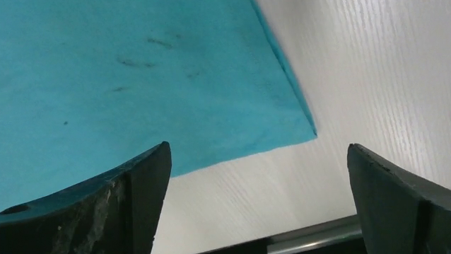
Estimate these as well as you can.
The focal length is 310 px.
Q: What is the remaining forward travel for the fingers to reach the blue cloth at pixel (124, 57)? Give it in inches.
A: About 3 inches
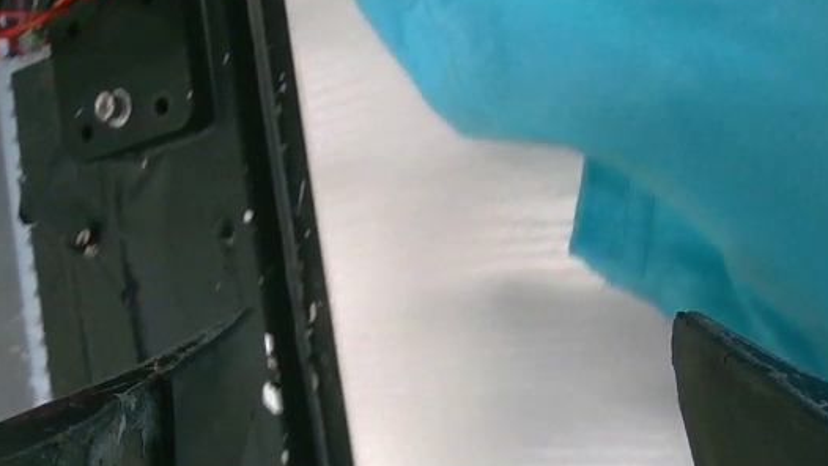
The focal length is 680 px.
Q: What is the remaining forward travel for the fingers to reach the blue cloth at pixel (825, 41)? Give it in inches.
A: About 2 inches
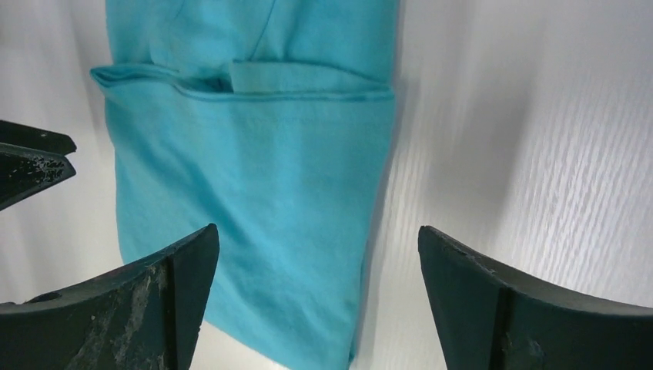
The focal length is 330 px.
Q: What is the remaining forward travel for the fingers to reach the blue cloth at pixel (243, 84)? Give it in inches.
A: About 4 inches
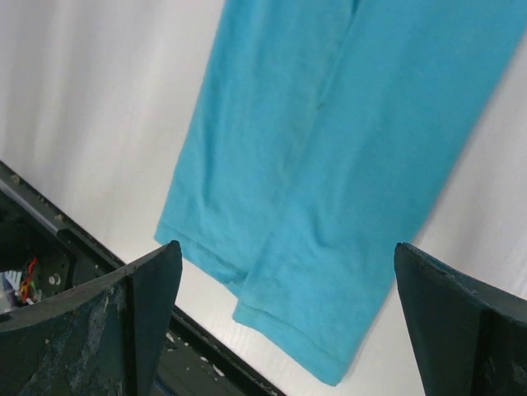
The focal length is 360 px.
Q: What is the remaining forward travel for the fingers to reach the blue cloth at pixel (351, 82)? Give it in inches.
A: About 5 inches
